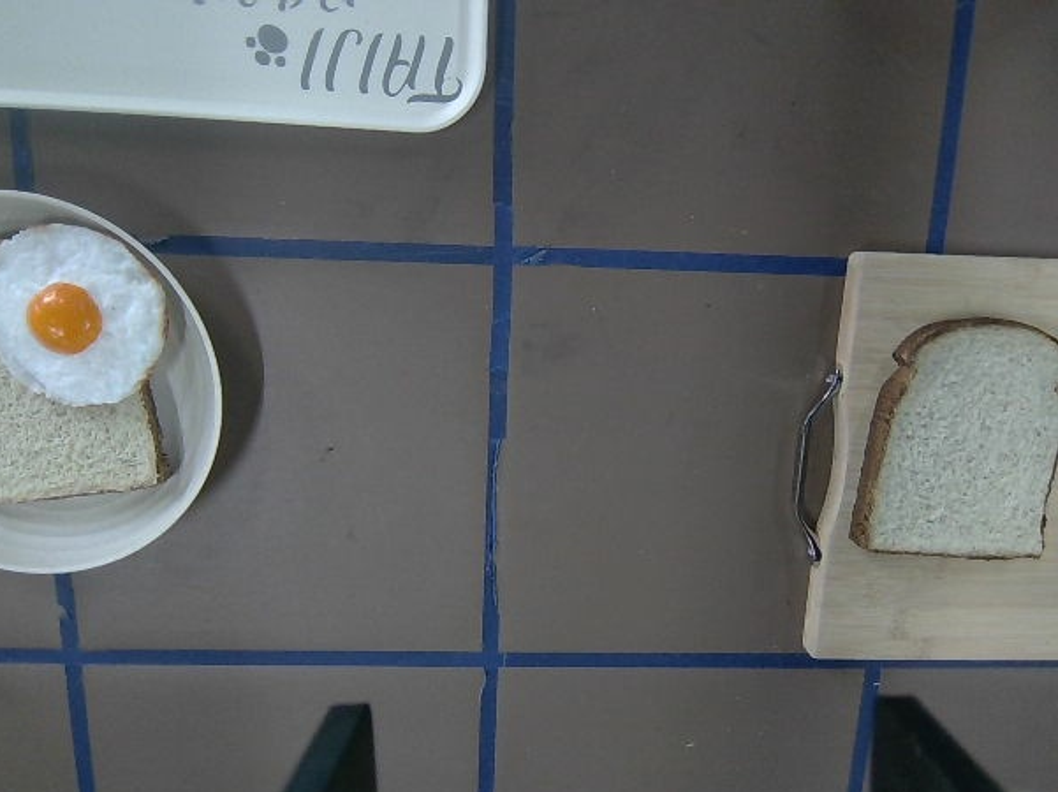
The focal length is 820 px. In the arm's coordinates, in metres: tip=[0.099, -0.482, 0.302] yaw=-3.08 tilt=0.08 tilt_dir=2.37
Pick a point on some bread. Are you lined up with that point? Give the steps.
Bread: pixel (969, 421)
Spot straight below the gripper: (548, 433)
Offset right in the picture ≈ 0.228 m
Offset up in the picture ≈ 0.003 m
Picture right, in the arm's axes = (cos(yaw), sin(yaw)) = (cos(-3.08), sin(-3.08)) = (-0.998, -0.062)
Picture up, in the arm's axes = (-sin(yaw), cos(yaw)) = (0.062, -0.998)
Move = offset right * picture right + offset up * picture up = 0.228 * (-0.998, -0.062) + 0.003 * (0.062, -0.998) = (-0.227, -0.017) m
New position = tip + move = (0.099, -0.482) + (-0.227, -0.017) = (-0.128, -0.499) m
Length of the move = sqrt((-0.227)^2 + (-0.017)^2) = 0.228 m
Lined up (within 0.02 m)? 0.228 >= 0.02, so no
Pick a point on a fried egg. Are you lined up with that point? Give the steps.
Fried egg: pixel (78, 308)
Spot straight below the gripper: (548, 433)
Offset right in the picture ≈ -0.231 m
Offset up in the picture ≈ 0.076 m
Picture right, in the arm's axes = (cos(yaw), sin(yaw)) = (cos(-3.08), sin(-3.08)) = (-0.998, -0.062)
Picture up, in the arm's axes = (-sin(yaw), cos(yaw)) = (0.062, -0.998)
Move = offset right * picture right + offset up * picture up = -0.231 * (-0.998, -0.062) + 0.076 * (0.062, -0.998) = (0.235, -0.062) m
New position = tip + move = (0.099, -0.482) + (0.235, -0.062) = (0.334, -0.544) m
Length of the move = sqrt(0.235^2 + (-0.062)^2) = 0.243 m
Lined up (within 0.02 m)? 0.243 >= 0.02, so no
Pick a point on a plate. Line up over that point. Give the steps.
Plate: pixel (81, 532)
Spot straight below the gripper: (548, 433)
Offset right in the picture ≈ -0.255 m
Offset up in the picture ≈ -0.044 m
Picture right, in the arm's axes = (cos(yaw), sin(yaw)) = (cos(-3.08), sin(-3.08)) = (-0.998, -0.062)
Picture up, in the arm's axes = (-sin(yaw), cos(yaw)) = (0.062, -0.998)
Move = offset right * picture right + offset up * picture up = -0.255 * (-0.998, -0.062) + (-0.044) * (0.062, -0.998) = (0.252, 0.060) m
New position = tip + move = (0.099, -0.482) + (0.252, 0.060) = (0.351, -0.422) m
Length of the move = sqrt(0.252^2 + 0.060^2) = 0.259 m
Lined up before moving (within 0.02 m)? 0.259 >= 0.02, so no
